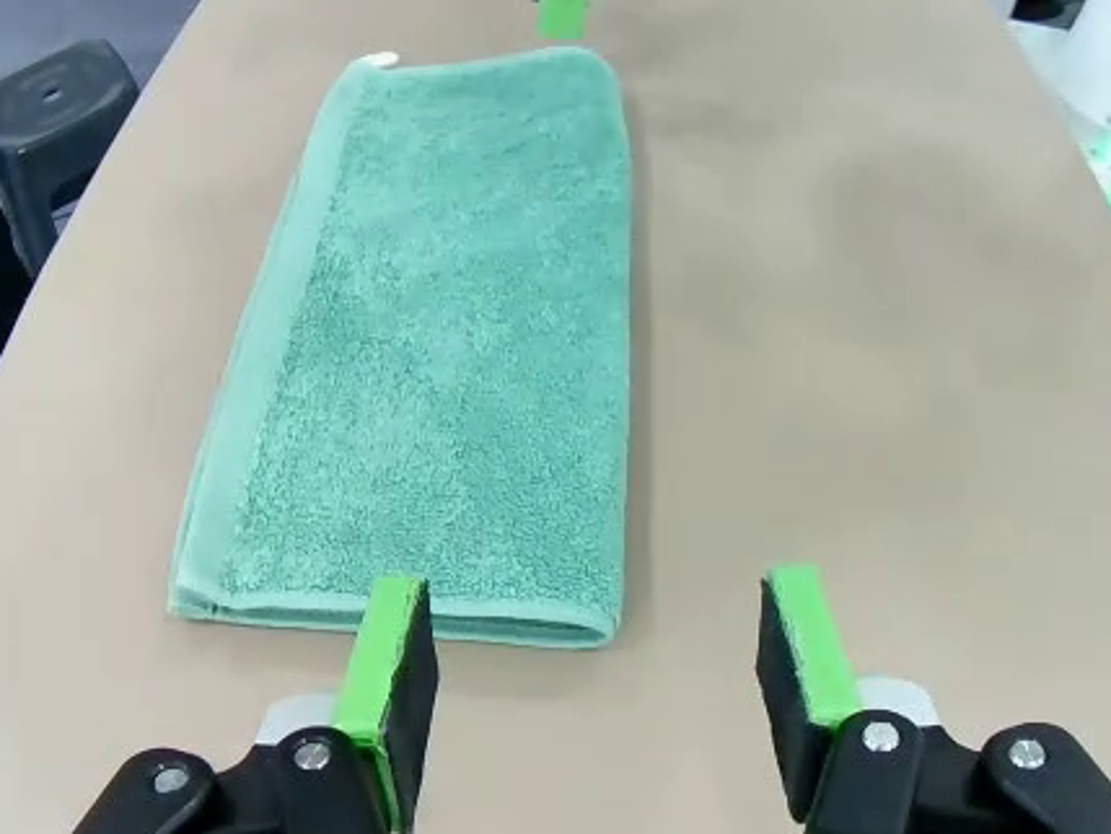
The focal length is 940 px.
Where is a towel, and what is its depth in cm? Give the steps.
Pixel: (431, 322)
Edge pixels: (243, 322), (630, 353)
Size in pixels = sqrt((630 - 243)^2 + (353 - 322)^2) = 388 px
True size: about 17.4 cm
Depth = focal length * true size / size in pixels = 940 * 17.4 / 388 = 42.2 cm
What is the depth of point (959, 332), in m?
0.433
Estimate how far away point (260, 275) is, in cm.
42.5
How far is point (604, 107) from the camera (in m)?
0.494
